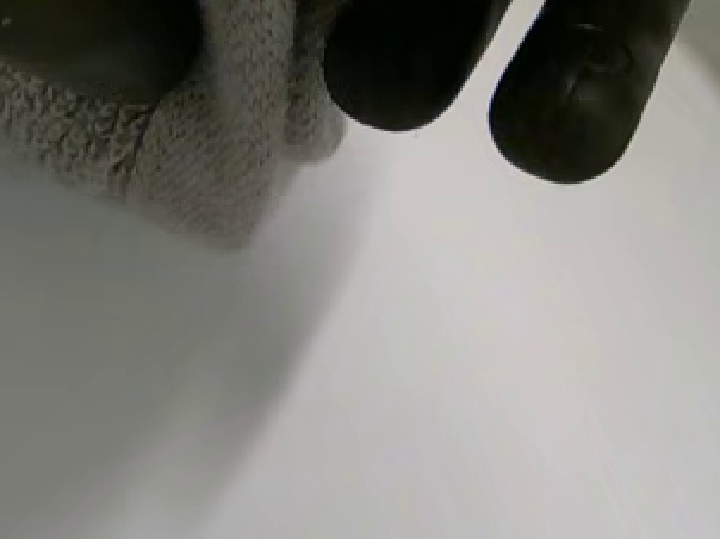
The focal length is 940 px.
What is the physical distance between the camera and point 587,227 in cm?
35.0

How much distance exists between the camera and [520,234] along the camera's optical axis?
310 mm

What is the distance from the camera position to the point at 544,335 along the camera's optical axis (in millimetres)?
301

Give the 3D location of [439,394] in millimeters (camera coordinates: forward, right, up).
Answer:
(250, 20, -32)

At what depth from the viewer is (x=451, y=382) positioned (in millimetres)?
258

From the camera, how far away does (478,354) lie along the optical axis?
27.3 cm

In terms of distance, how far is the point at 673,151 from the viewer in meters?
0.463

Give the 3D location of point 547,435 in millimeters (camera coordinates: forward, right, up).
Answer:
(278, 52, -46)

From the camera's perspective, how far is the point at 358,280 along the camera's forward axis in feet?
0.795

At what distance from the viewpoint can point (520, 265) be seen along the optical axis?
0.996 ft

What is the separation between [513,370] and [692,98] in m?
0.304

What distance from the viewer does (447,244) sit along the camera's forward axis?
0.277 metres

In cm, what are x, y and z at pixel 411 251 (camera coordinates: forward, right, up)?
(26.3, 1.4, 0.5)
